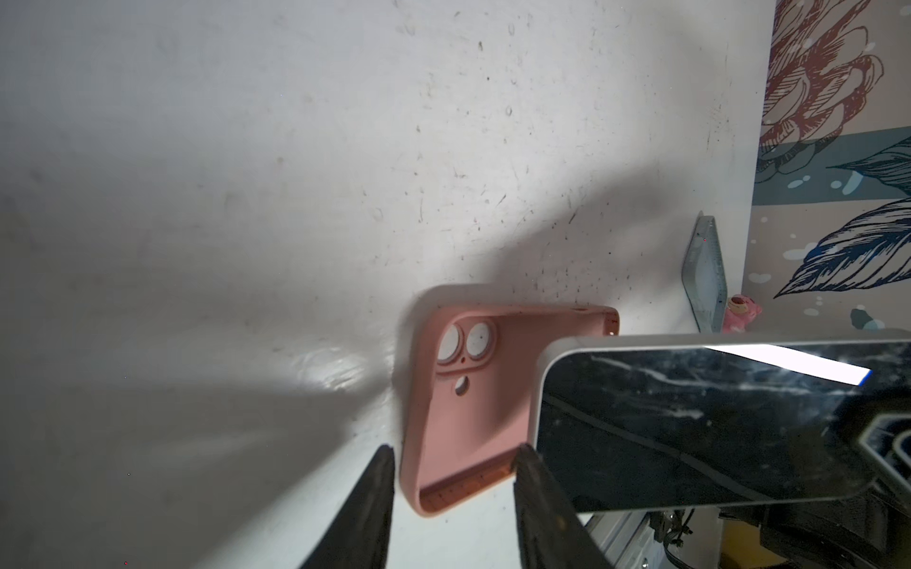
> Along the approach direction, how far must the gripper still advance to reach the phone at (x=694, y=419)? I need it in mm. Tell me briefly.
Roughly 18 mm ahead of the tips.
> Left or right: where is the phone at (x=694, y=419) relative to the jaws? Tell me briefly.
Should be right.
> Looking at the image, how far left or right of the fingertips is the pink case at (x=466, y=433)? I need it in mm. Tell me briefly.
7 mm to the right, approximately.
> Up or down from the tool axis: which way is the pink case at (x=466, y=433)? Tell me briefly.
It's down.
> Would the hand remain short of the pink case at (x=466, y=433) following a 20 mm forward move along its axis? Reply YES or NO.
YES
